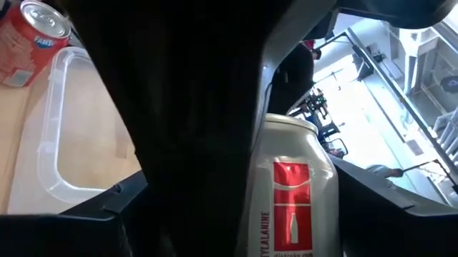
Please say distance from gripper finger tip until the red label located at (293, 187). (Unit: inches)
about 1.5 inches
